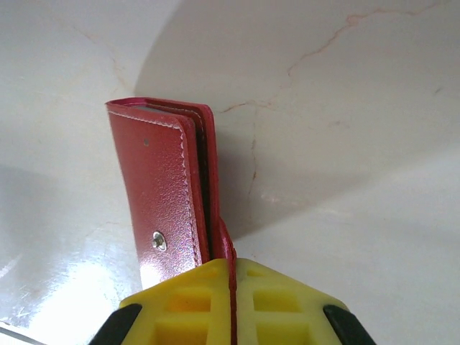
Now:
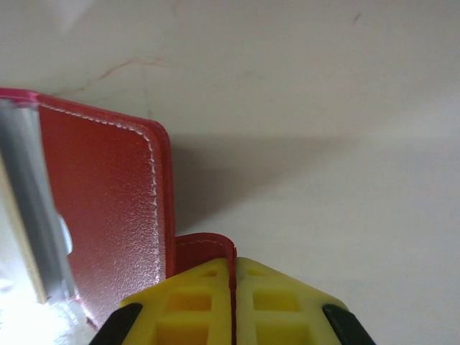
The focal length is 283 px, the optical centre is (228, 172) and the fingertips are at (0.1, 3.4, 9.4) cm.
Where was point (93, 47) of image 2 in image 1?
[223, 89]
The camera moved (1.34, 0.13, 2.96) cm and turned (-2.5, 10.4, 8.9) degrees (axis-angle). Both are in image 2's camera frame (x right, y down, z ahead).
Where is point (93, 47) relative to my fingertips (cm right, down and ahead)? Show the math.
In image 1: (223, 89)
Lens distortion: small
Corrected for the turn = (223, 89) rotated by (2.5, -10.4, -8.9) degrees = (156, 79)
Parallax in x = 156 − 93 = 63 px
Pixels from centre = 156 − 228 = -72 px
Depth = (focal length × move right − pixels from centre × move ahead) / parallax = (283 × 1.34 − (-72) × 2.96) / 63 = (379.22 − (-213.12)) / 63 = 592.34 / 63 = 9.4 cm
Right of the camera = (x − centre x) × depth / focal length = (93 − 228) × 9.4 / 283 = -4.5 cm
Down from the camera = (y − centre y) × depth / focal length = (47 − 172) × 9.4 / 283 = -4.2 cm
Offset = (right, down, depth) − fingertips = (-4.5, -4.2, 9.4) − (0.1, 3.4, 9.4) = (-4.6, -7.6, 0.0) cm
Between the fingers? no
